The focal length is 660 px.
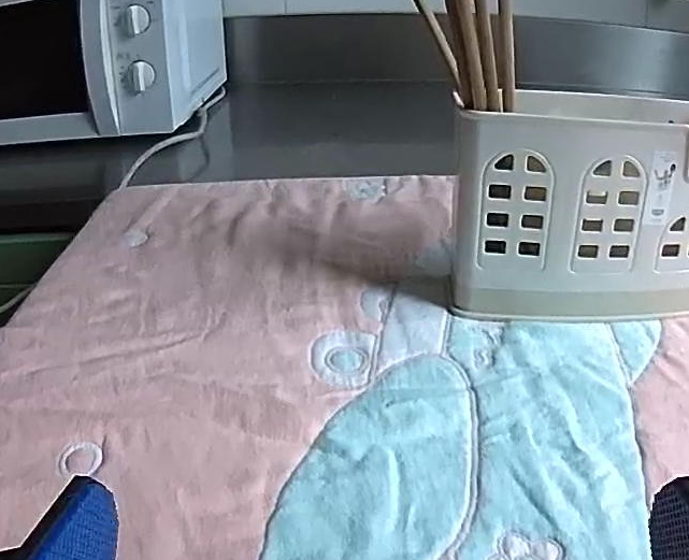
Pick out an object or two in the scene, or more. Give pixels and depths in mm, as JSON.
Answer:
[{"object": "white microwave", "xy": [61, 57], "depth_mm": 801}, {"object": "pink towel", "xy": [183, 417], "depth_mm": 364}, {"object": "cream utensil holder", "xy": [587, 217], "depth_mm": 403}]

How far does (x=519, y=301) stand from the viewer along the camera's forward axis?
439mm

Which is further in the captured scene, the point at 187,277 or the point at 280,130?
the point at 280,130

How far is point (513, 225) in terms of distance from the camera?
1.354 ft

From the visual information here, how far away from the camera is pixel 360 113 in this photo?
0.940 metres

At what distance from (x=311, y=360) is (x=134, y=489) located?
0.458 ft

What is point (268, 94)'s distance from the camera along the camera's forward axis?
3.532 ft

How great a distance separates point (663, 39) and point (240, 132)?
2.624 ft

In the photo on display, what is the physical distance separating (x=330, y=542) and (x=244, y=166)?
0.534 meters

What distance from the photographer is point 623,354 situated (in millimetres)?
406

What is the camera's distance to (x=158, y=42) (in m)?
0.786

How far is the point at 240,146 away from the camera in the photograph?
0.820 metres

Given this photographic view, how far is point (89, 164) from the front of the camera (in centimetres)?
80.3

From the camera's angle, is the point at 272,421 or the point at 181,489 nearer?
the point at 181,489

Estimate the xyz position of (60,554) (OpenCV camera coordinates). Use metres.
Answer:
(-0.045, 0.043, 0.092)

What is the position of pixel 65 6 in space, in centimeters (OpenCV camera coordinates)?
(-37.0, -35.7, 76.5)

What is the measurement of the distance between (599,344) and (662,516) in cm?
32.9

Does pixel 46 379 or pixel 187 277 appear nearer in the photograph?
pixel 46 379
